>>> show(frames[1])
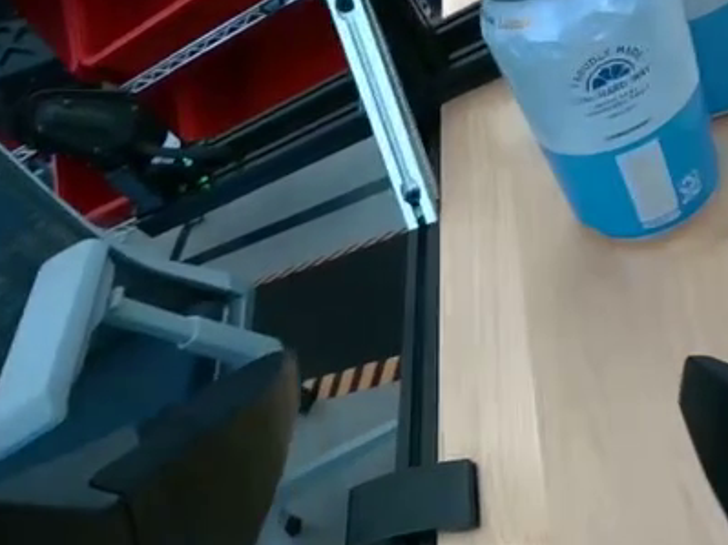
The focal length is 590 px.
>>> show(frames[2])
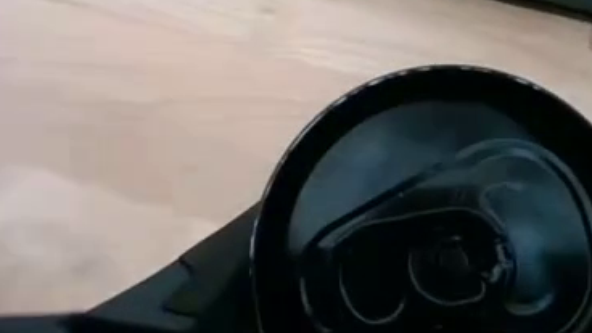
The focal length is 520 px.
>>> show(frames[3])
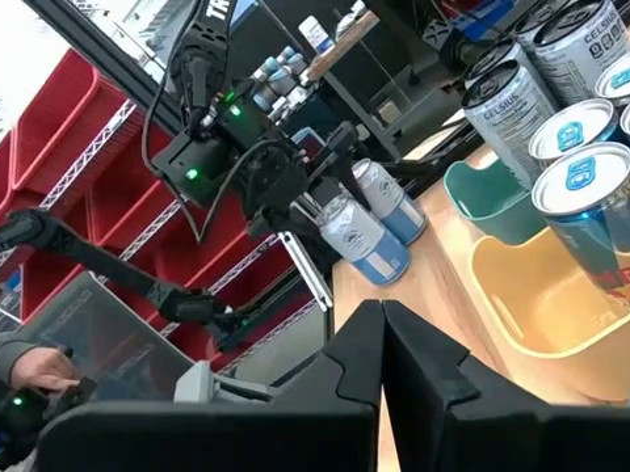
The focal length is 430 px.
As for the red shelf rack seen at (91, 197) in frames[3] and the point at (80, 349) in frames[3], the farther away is the red shelf rack seen at (91, 197) in frames[3].
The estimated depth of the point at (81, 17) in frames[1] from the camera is 54.8 in.
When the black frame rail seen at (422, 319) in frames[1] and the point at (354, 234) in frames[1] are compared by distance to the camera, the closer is the black frame rail seen at (422, 319) in frames[1].
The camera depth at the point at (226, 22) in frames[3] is 18.9 in.
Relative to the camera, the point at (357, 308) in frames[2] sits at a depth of 2.9 in.
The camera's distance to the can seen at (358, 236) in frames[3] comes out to 20.1 in.
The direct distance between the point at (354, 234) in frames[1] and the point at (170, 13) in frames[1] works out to 30.7 in.
